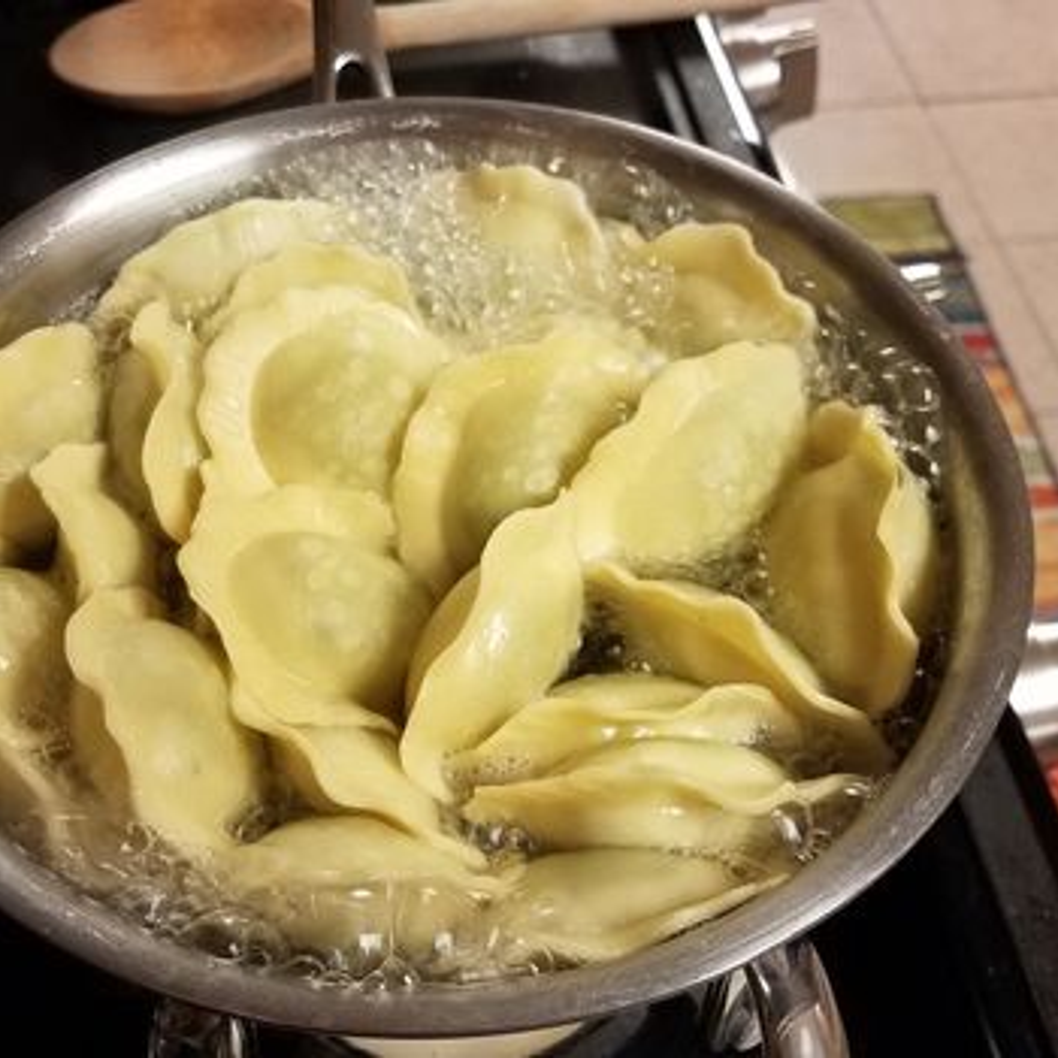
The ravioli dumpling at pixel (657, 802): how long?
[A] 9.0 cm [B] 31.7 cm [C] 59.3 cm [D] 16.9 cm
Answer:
A
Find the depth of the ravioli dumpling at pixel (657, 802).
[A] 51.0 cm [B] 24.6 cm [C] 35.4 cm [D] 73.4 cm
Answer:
A
